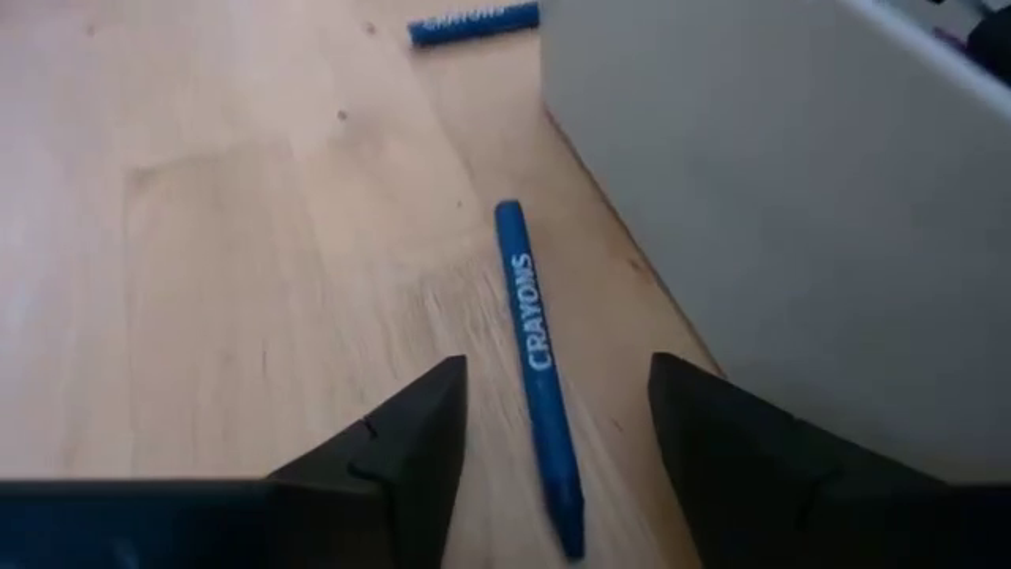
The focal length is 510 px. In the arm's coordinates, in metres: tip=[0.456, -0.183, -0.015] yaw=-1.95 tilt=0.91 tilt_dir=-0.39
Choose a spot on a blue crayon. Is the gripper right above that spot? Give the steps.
Blue crayon: pixel (536, 364)
Spot straight below the gripper: (557, 372)
Error right in the picture ≈ -0.006 m
Error up in the picture ≈ -0.002 m
Picture right, in the arm's axes = (cos(yaw), sin(yaw)) = (cos(-1.95), sin(-1.95)) = (-0.370, -0.929)
Picture up, in the arm's axes = (-sin(yaw), cos(yaw)) = (0.929, -0.370)
Move = error right × picture right + error up × picture up = -0.006 × (-0.370, -0.929) + (-0.002) × (0.929, -0.370) = (0.000, 0.006) m
Target = tip + move = (0.456, -0.183) + (0.000, 0.006) = (0.456, -0.177) m
Length of the move = √(0.000² + 0.006²) = 0.006 m
Lined up (within 0.02 m)? 0.006 < 0.02, so yes
